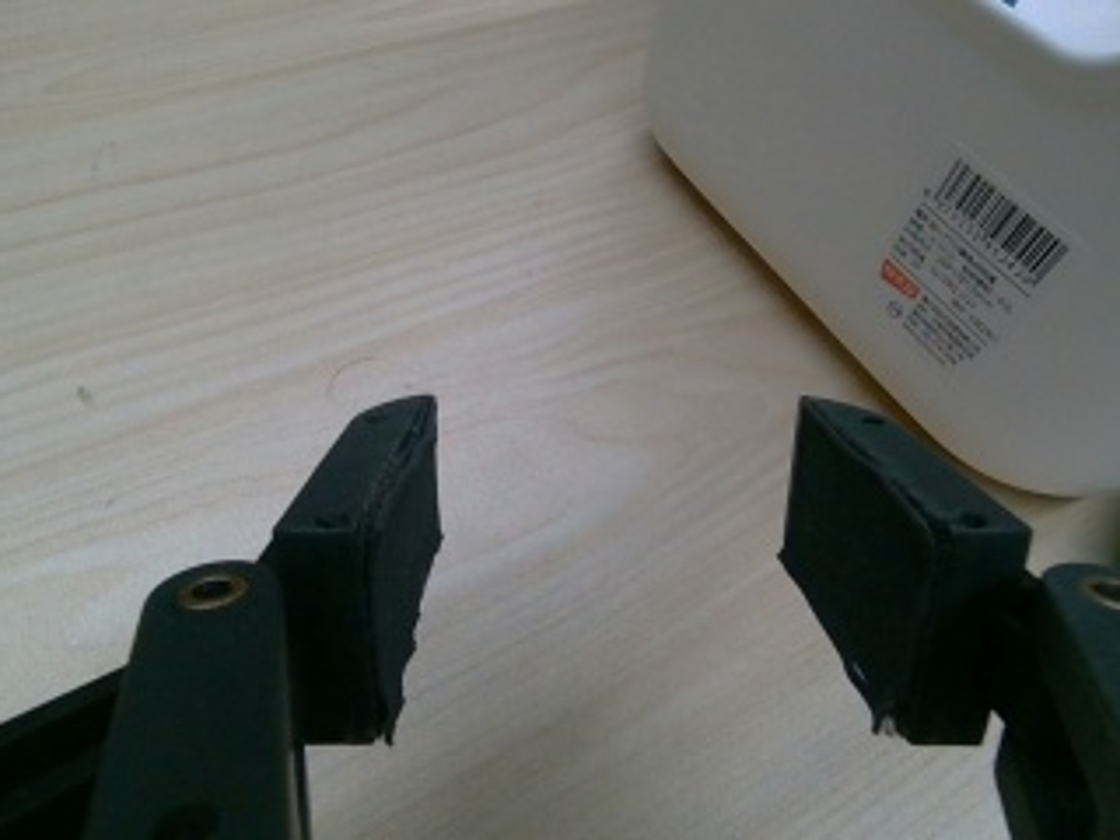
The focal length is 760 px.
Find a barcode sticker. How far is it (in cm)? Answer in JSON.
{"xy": [971, 257], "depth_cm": 13.7}
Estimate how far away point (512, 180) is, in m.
0.216
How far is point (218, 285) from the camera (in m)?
0.186
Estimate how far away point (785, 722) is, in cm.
13.9
